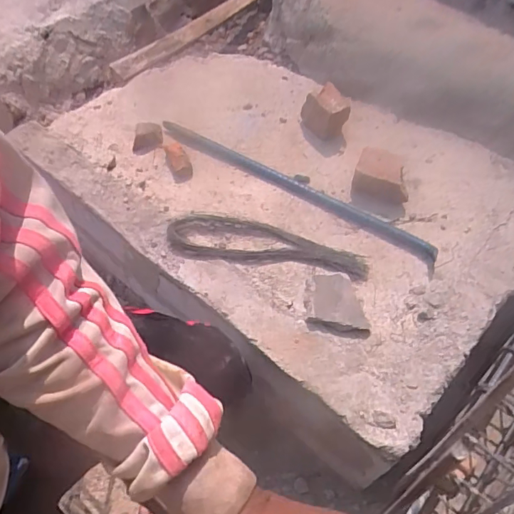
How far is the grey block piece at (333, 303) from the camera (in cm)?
93.9
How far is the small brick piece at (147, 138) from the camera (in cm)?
116.5
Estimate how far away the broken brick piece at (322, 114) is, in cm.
119.5
